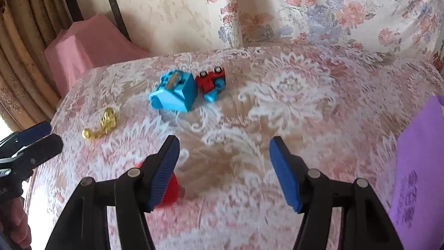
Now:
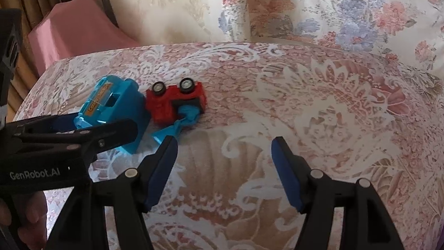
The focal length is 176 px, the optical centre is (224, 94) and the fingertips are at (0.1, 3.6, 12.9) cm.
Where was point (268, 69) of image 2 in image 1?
[256, 61]
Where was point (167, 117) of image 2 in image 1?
[210, 86]
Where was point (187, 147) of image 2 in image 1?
[221, 100]
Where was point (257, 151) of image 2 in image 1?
[254, 96]
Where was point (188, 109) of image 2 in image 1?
[220, 81]
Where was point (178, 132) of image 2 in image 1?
[216, 93]
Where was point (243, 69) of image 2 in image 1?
[242, 62]
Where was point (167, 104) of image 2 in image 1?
[210, 80]
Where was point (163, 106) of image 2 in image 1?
[208, 81]
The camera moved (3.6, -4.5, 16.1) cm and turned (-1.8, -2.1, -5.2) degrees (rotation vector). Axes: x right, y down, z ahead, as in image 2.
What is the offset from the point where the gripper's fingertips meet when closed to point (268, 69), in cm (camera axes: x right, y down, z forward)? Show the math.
Same point in image 1: (256, 61)
Lens distortion: small
Without the rotation = (256, 61) rotated by (1.8, 2.1, 5.2) degrees = (266, 58)
Disparity in y = 58 - 69 = -11 px
Pixels from centre = 58 - 94 = -36 px
Depth = (focal length · move down - pixels from centre · move ahead) / disparity = (176 · (-4.5) - (-36) · 16.1) / (-11) = (-792 - (-579.6)) / (-11) = -212.4 / (-11) = 19.3 cm
Right of the camera ≈ 5.0 cm
Down from the camera ≈ -2.8 cm
Offset = (right, down, depth) - fingertips = (5.0, -2.8, 19.3) - (0.1, 3.6, 12.9) = (4.9, -6.4, 6.4) cm
Is that point where the fingertips would close? no
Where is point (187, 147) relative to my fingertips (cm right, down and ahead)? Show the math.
Same point in image 1: (221, 100)
Lens distortion: small
Without the rotation = (221, 100) rotated by (1.8, 2.1, 5.2) degrees = (227, 94)
Disparity in y = 94 - 147 = -53 px
Pixels from centre = 94 - 94 = 0 px
Depth = (focal length · move down - pixels from centre · move ahead) / disparity = (176 · (-4.5) - 0 · 16.1) / (-53) = (-792 - 0) / (-53) = -792 / (-53) = 14.9 cm
Right of the camera ≈ -3.4 cm
Down from the camera ≈ 4.8 cm
Offset = (right, down, depth) - fingertips = (-3.4, 4.8, 14.9) - (0.1, 3.6, 12.9) = (-3.5, 1.2, 2.0) cm
Is that point where the fingertips would close? no
